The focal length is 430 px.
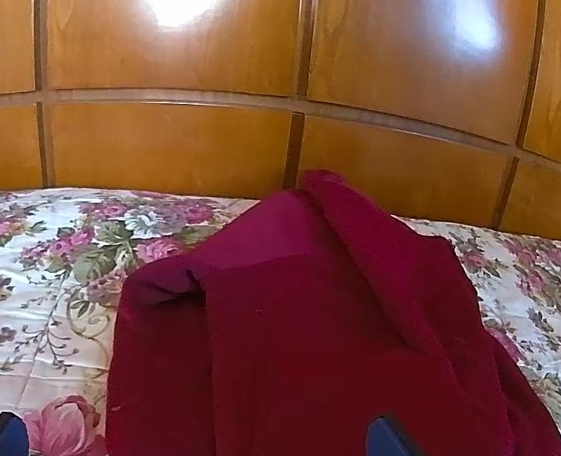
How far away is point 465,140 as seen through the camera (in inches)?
26.43

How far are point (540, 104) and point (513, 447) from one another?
2.048 feet

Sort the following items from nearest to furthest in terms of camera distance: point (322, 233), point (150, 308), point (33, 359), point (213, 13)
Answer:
1. point (33, 359)
2. point (150, 308)
3. point (322, 233)
4. point (213, 13)

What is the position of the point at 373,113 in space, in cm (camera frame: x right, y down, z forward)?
(14.9, -18.0, 64.8)

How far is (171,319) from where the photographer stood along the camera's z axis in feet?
1.074

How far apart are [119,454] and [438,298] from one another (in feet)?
1.025

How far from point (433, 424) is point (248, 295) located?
0.567 ft

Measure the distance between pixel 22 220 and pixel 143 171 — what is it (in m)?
0.223

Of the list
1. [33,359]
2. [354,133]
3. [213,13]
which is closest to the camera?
[33,359]

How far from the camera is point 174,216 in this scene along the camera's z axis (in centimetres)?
52.8

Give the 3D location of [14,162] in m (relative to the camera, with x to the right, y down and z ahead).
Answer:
(-0.436, -0.127, 0.621)

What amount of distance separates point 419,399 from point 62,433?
0.218 metres

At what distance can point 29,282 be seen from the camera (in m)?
0.375

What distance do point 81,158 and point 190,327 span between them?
44.3 centimetres

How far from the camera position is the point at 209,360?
11.34 inches

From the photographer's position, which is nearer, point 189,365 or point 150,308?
point 189,365

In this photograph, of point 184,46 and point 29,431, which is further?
point 184,46

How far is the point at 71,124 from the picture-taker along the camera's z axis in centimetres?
61.2

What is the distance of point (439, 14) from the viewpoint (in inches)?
23.02

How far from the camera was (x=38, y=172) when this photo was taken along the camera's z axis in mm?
634

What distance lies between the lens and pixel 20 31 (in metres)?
0.537

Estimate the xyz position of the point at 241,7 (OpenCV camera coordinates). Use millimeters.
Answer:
(-41, -322, 569)
